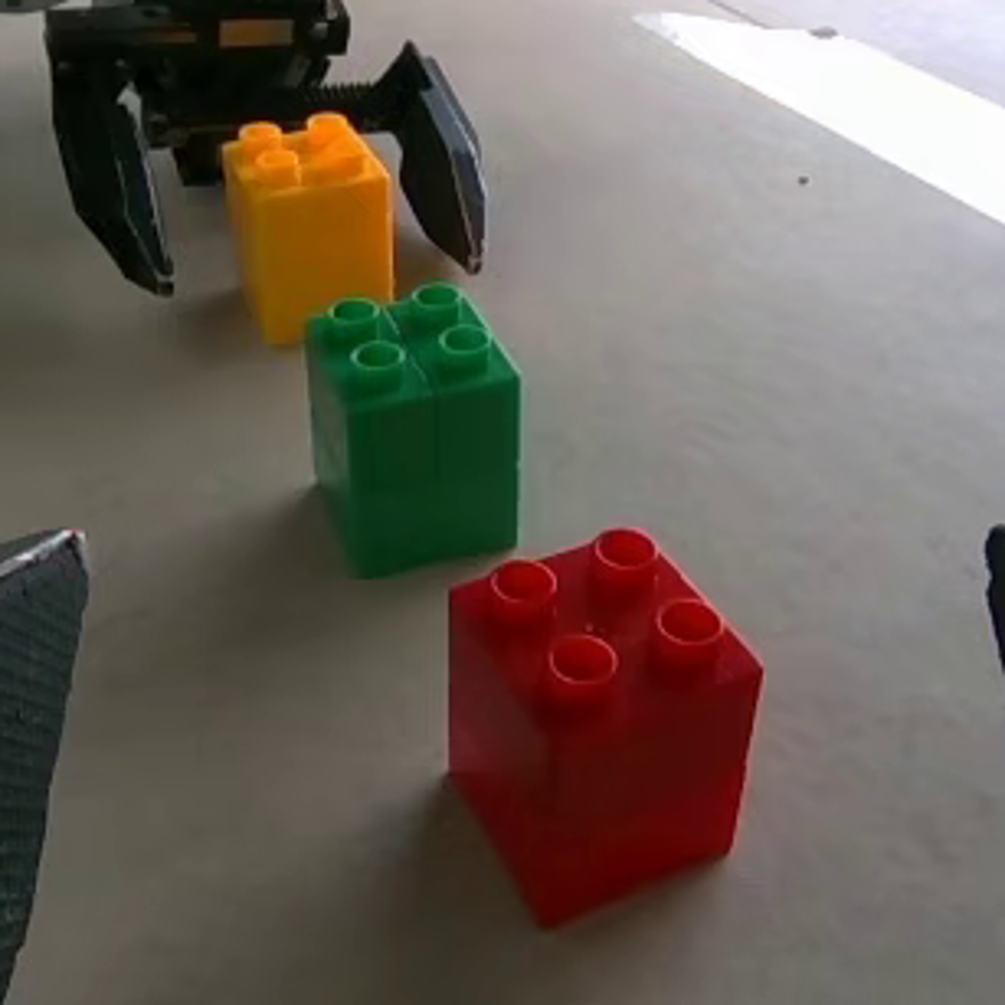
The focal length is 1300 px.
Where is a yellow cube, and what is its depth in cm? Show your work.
Location: (309, 194)
Endpoints: (237, 239), (392, 214)
Size in pixels = sqrt((392 - 237)**2 + (239 - 214)**2) = 157 px
Actual size ~ 3.4 cm
Distance = focal length * actual size / size in pixels = 1300 * 3.4 / 157 = 28.2 cm
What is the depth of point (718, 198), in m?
0.35
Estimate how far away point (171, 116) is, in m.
0.33
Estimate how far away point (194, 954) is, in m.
0.17
